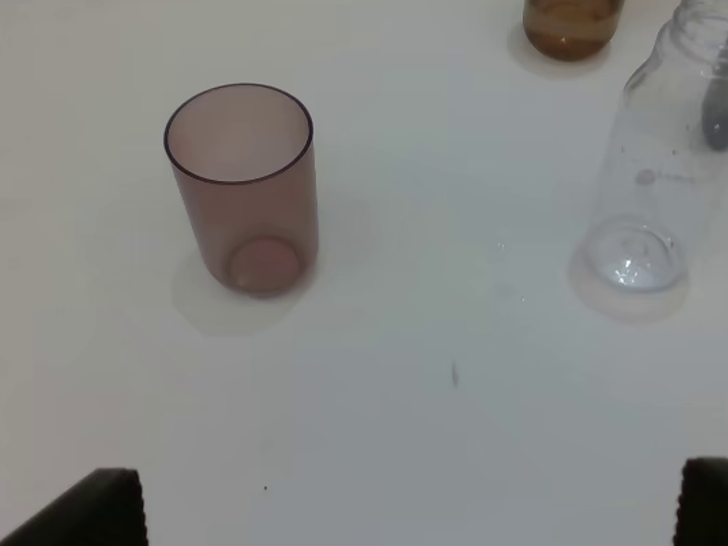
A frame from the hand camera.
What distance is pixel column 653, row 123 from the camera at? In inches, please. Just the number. 15.7
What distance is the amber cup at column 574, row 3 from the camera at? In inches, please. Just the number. 21.6
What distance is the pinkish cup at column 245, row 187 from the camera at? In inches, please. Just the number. 15.3
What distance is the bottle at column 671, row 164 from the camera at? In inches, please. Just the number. 16.2
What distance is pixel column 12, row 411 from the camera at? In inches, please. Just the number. 16.5
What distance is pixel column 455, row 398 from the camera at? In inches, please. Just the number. 16.4
